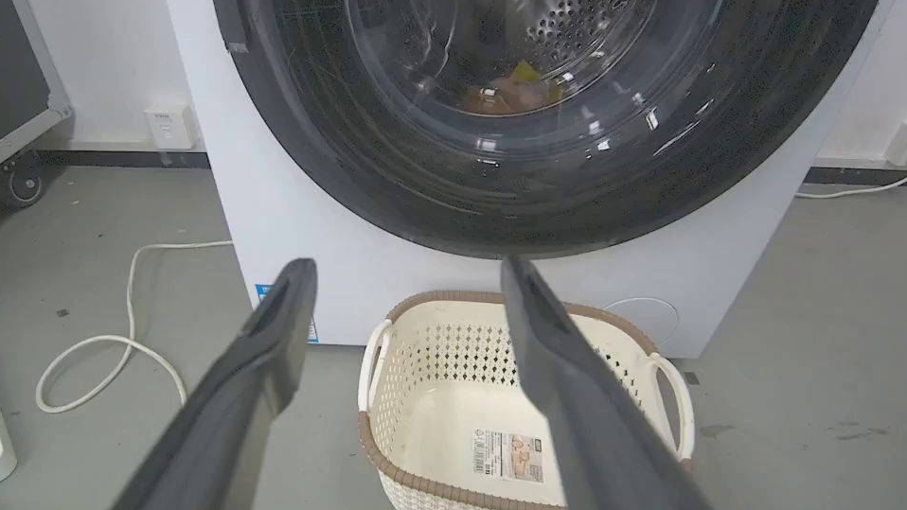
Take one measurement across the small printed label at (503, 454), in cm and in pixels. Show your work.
True span ≈ 8.3 cm
Edge pixels: (472, 451), (542, 459)
Span in the image = √((542 − 472)² + (459 − 451)²) = 70 px
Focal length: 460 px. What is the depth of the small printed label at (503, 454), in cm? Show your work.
Distance from the camera = focal length × true span ÷ span in the image = 460 × 8.3 ÷ 70 = 54.5 cm
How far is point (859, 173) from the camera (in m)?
1.026
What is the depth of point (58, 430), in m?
0.596
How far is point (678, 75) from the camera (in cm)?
39.3
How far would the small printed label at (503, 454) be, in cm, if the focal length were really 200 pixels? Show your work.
Distance from the camera = focal length × true span ÷ span in the image = 200 × 8.3 ÷ 70 = 23.7 cm
